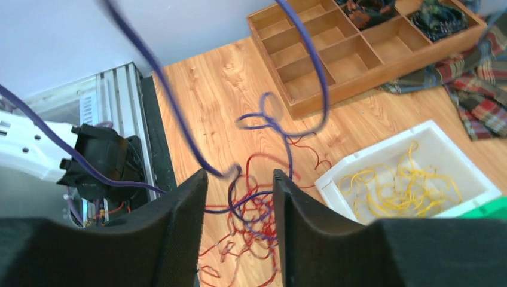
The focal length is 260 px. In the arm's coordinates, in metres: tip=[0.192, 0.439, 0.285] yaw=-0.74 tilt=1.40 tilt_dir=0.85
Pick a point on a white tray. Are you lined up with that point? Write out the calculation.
White tray: at (439, 139)
Spot straight below the gripper: (266, 246)
Offset right in the picture ≈ 0.244 m
Offset up in the picture ≈ 0.121 m
Picture right, in the arm's axes = (cos(yaw), sin(yaw)) = (cos(-0.74), sin(-0.74)) = (0.738, -0.674)
Picture up, in the arm's axes = (-sin(yaw), cos(yaw)) = (0.674, 0.738)
Move = offset right · picture right + offset up · picture up = 0.244 · (0.738, -0.674) + 0.121 · (0.674, 0.738) = (0.262, -0.075) m
New position = tip + move = (0.192, 0.439) + (0.262, -0.075) = (0.454, 0.364) m
Distance to move = √(0.262² + (-0.075)²) = 0.273 m
Lined up (within 0.02 m)? 0.273 ≥ 0.02, so no
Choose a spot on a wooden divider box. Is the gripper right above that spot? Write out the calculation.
Wooden divider box: at (359, 50)
Spot straight below the gripper: (266, 246)
Offset right in the picture ≈ 0.190 m
Offset up in the picture ≈ 0.342 m
Picture right, in the arm's axes = (cos(yaw), sin(yaw)) = (cos(-0.74), sin(-0.74)) = (0.738, -0.674)
Picture up, in the arm's axes = (-sin(yaw), cos(yaw)) = (0.674, 0.738)
Move = offset right · picture right + offset up · picture up = 0.190 · (0.738, -0.674) + 0.342 · (0.674, 0.738) = (0.371, 0.124) m
New position = tip + move = (0.192, 0.439) + (0.371, 0.124) = (0.563, 0.563) m
Distance to move = √(0.371² + 0.124²) = 0.391 m
Lined up (within 0.02 m)? 0.391 ≥ 0.02, so no
